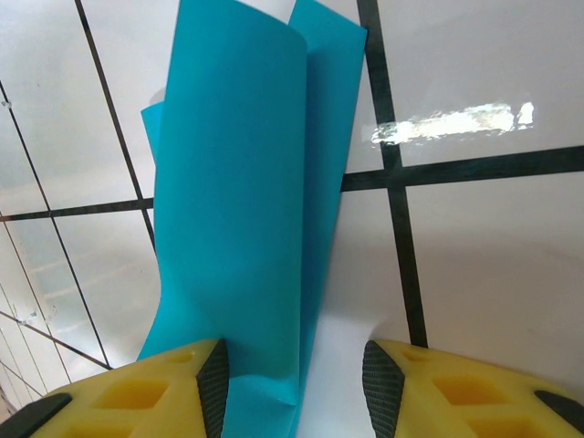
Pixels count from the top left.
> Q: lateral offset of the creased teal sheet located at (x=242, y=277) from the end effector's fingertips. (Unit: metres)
left 0.014 metres
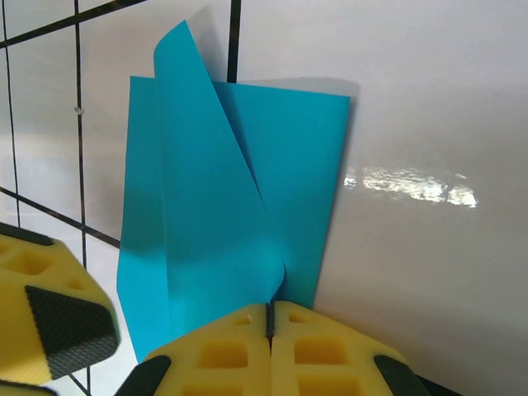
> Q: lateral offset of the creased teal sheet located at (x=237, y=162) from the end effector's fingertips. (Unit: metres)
left 0.010 metres
